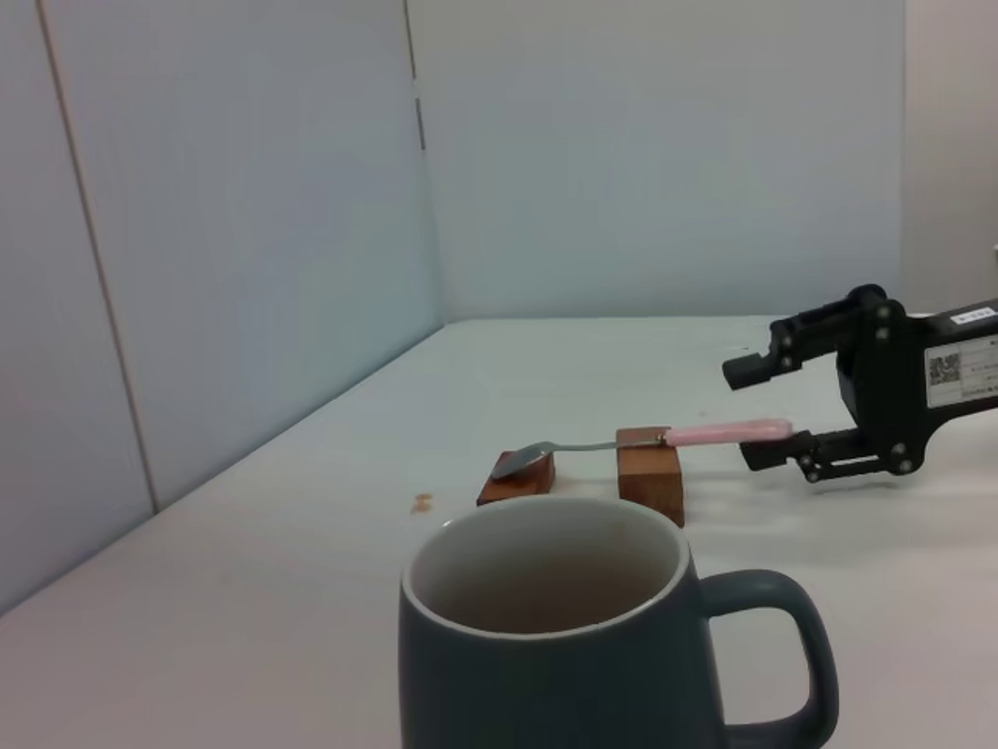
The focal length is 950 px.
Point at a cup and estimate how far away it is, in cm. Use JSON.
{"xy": [546, 657], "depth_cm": 21.6}
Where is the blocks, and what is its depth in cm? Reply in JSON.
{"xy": [651, 473], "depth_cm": 46.3}
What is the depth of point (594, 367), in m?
0.749
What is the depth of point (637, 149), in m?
0.840
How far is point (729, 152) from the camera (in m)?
0.818
